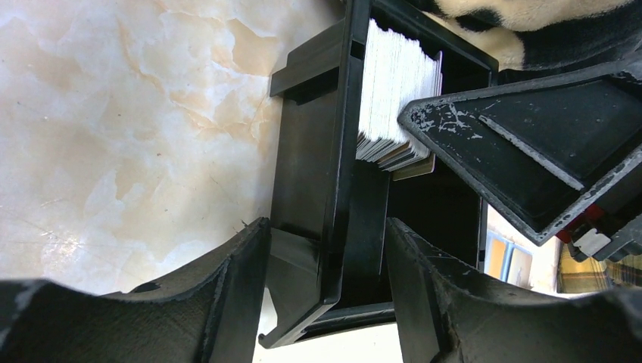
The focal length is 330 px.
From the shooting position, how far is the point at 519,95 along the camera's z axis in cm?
12.6

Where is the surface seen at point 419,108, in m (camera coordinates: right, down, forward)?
(0.042, -0.033, 0.146)

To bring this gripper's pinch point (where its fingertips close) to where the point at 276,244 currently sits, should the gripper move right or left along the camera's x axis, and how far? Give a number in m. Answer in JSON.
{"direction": "left", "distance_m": 0.026}

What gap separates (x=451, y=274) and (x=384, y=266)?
0.18m

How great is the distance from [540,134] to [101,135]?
0.615ft

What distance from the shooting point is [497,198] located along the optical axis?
0.403 feet

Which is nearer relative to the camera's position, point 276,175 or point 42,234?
point 42,234

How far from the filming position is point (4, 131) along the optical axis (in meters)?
0.13

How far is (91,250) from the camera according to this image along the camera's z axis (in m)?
0.15

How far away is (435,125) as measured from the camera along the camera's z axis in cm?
14.2

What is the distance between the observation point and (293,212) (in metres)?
0.17

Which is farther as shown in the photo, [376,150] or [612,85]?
[376,150]

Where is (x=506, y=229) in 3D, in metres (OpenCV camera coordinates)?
(0.205, 0.055, 0.370)

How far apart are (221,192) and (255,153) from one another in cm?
3.1

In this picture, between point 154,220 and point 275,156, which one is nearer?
point 154,220

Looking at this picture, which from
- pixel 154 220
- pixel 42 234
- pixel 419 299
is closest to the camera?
pixel 419 299

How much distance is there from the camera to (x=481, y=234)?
0.646ft

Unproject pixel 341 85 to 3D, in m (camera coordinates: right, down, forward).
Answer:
(0.006, -0.040, 0.136)

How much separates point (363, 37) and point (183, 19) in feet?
0.32

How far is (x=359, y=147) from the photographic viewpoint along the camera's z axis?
0.17 m

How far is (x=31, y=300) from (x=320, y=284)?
10.4 centimetres

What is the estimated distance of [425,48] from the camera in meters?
0.17

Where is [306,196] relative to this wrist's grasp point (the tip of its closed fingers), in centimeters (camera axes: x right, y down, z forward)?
(-1.0, -1.2, 1.3)

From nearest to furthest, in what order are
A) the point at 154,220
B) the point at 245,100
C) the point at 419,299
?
the point at 419,299 < the point at 154,220 < the point at 245,100

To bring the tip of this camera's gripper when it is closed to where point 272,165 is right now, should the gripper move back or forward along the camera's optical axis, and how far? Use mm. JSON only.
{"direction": "forward", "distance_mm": 52}

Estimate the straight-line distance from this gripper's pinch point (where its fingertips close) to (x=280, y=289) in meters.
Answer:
0.05

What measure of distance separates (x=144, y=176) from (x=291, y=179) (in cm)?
7.3
